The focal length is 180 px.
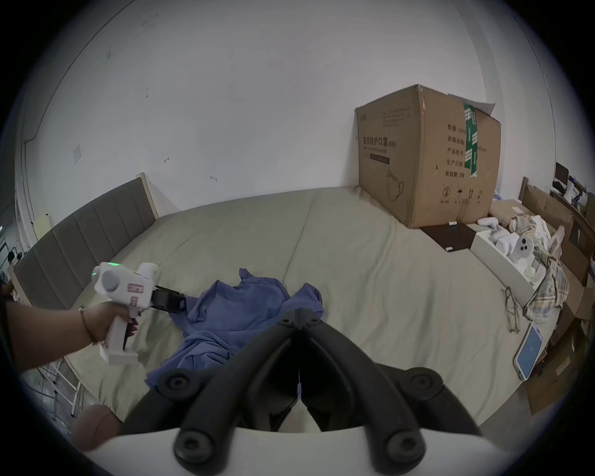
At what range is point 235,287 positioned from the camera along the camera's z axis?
385 mm

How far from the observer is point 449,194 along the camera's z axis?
1.557 ft

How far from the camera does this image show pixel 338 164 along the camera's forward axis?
1015 mm

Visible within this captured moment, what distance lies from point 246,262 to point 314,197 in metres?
0.563

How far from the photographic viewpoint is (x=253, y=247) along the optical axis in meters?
0.548

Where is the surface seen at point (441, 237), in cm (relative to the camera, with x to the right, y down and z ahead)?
(49.5, -0.4, 47.4)

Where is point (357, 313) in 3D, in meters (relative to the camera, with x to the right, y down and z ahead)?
(0.114, 0.143, 0.303)

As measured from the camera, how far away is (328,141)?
939mm

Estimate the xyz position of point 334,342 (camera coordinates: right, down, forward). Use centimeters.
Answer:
(1.7, 4.8, 7.1)

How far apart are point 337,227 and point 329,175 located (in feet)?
1.893

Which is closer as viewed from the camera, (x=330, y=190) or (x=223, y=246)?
(x=223, y=246)

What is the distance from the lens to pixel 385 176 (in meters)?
0.693

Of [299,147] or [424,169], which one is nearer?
[424,169]

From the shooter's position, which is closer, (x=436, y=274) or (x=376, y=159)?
(x=436, y=274)

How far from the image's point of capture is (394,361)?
20.8 centimetres

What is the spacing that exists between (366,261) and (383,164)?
0.515 metres

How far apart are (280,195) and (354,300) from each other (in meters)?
0.805

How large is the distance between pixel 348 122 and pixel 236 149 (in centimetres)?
69.6

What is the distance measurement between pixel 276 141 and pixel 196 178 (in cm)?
58.4

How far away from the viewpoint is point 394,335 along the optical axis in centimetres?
24.8

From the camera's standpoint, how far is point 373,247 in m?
0.480

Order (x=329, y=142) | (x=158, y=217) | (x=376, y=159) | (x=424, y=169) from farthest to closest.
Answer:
(x=158, y=217) → (x=329, y=142) → (x=376, y=159) → (x=424, y=169)

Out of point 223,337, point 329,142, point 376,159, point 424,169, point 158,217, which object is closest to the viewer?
point 223,337
